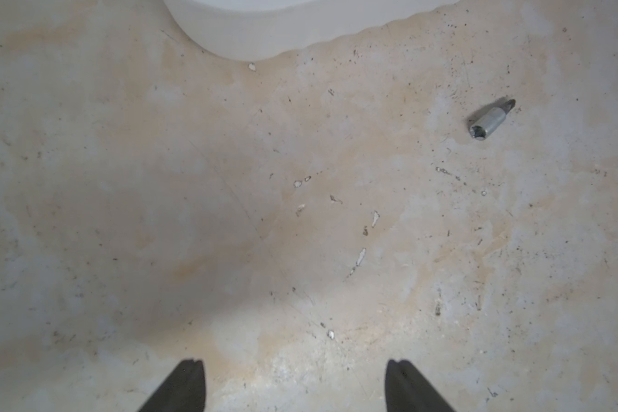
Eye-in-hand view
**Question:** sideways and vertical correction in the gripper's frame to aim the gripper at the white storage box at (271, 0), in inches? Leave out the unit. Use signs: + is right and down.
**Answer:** -0.2, -3.7

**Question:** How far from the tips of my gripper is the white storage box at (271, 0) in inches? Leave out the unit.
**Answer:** 4.2

